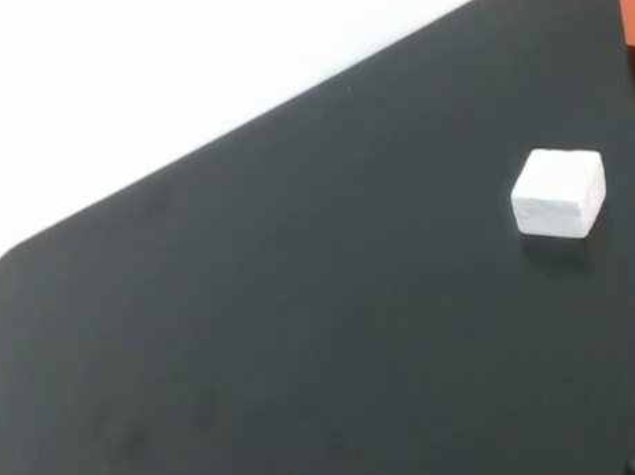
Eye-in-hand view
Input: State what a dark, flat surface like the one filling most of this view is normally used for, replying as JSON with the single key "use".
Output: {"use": "supporting objects placed on it"}
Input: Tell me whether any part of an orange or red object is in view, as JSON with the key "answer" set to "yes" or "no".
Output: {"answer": "yes"}
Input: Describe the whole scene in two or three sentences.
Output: A small white block with slightly rounded edges rests on a dark, smooth surface, toward the right side of the view. A bright white area fills the upper left beyond the surface's slanted edge. Part of an orange-red object shows at the top right corner.
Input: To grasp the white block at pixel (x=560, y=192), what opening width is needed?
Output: Measured across, the white block at pixel (x=560, y=192) comes to 4.7 cm.
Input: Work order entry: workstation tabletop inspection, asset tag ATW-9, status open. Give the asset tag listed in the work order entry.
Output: The asset tag listed is ATW-9.
